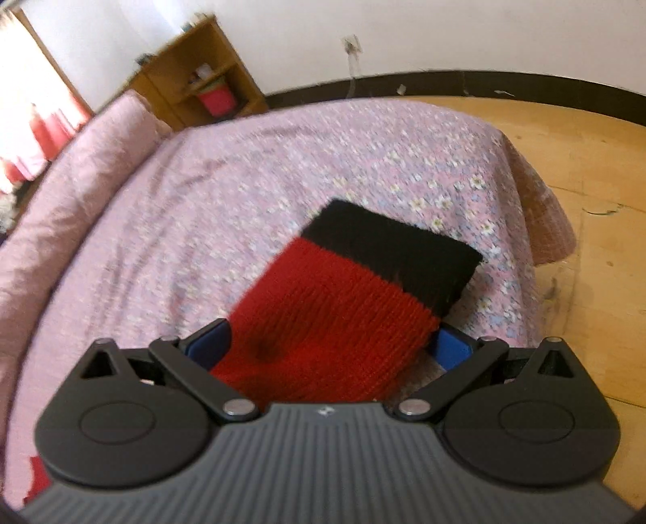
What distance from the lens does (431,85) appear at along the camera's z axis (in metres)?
1.122

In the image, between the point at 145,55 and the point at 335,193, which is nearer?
the point at 335,193

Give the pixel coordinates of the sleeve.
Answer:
(323, 322)

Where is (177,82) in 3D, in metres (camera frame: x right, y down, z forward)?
(-1.035, -1.157, 1.651)

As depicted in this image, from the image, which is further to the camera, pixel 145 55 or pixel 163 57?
pixel 145 55

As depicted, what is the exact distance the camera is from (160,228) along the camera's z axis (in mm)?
305

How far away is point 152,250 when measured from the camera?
28.8 centimetres

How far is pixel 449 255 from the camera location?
0.121m

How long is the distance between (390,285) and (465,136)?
145 millimetres

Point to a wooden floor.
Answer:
(585, 161)

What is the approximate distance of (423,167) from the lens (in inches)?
7.61

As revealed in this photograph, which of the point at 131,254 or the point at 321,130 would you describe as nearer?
the point at 321,130

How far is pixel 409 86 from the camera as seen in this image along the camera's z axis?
46.57 inches

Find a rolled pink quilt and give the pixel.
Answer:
[68, 193]

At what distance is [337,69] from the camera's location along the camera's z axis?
130.3 cm

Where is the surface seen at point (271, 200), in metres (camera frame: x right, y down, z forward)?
(-0.045, -0.041, 0.241)

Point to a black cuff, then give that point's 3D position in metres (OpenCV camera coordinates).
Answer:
[387,253], at (0.027, 0.002, 0.135)

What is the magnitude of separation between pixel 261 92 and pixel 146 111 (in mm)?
1339

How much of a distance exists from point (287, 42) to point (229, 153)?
4.511 feet

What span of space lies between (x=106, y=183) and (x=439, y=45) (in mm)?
1228

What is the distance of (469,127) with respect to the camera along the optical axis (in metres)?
0.204
